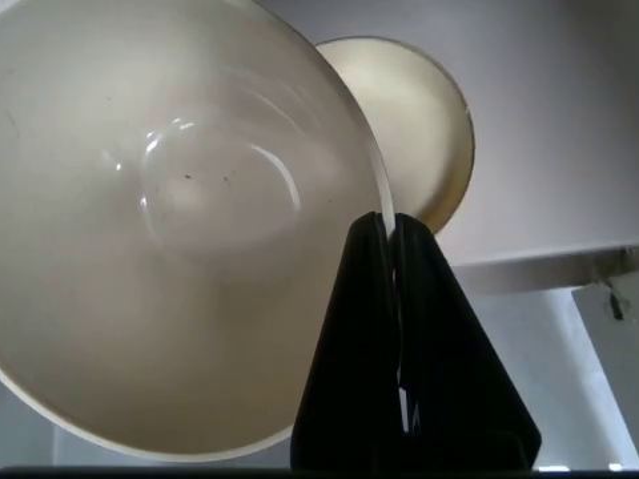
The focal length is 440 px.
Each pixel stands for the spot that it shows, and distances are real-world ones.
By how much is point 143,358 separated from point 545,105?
0.252 meters

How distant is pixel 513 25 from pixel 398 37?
0.072 m

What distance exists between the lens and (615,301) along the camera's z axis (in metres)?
0.395

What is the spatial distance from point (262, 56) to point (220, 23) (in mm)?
16

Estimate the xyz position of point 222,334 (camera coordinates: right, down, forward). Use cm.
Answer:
(-4.1, 4.1, 19.1)

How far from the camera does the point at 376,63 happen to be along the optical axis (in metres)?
0.277

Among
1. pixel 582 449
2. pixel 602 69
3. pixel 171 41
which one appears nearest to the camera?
pixel 171 41

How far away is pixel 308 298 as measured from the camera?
0.176 meters

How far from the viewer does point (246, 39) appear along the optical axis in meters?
0.142

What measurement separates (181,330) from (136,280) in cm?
3.0

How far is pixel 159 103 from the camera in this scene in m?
0.178

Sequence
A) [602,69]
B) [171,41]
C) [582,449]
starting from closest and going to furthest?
1. [171,41]
2. [602,69]
3. [582,449]

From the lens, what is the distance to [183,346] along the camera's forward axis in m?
0.189

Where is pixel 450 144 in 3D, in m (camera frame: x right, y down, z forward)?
(0.081, -0.058, 0.261)

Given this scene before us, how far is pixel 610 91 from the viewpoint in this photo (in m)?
0.240

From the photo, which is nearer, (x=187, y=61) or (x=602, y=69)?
(x=187, y=61)

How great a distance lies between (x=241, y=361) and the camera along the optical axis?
0.597 feet

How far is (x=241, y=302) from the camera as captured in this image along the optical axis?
19.3cm

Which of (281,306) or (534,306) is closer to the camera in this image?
(281,306)

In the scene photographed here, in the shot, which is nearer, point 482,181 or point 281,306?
point 281,306

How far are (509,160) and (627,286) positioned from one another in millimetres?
217

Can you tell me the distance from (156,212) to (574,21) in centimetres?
26.2

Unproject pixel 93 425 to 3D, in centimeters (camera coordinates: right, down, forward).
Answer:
(-7.9, 6.6, 16.1)
